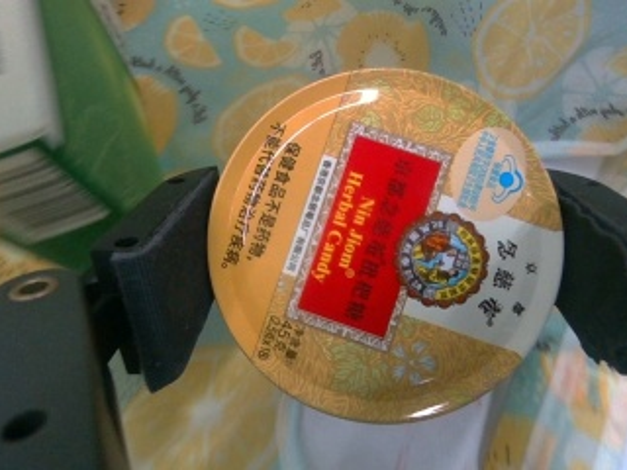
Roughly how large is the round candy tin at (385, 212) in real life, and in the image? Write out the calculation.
Physical size ≈ 6.4 cm
Endpoints: (385, 69), (385, 422)
Size in the image = 422 - 69 = 353 px
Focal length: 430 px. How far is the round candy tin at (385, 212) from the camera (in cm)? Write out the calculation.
Depth = focal length × physical size / size in the image = 430 × 6.4 / 353 = 7.8 cm
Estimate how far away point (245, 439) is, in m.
0.143
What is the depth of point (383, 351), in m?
0.076
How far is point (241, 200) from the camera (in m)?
0.077
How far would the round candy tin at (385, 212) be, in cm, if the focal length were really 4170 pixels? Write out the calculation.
Depth = focal length × physical size / size in the image = 4170 × 6.4 / 353 = 75.6 cm
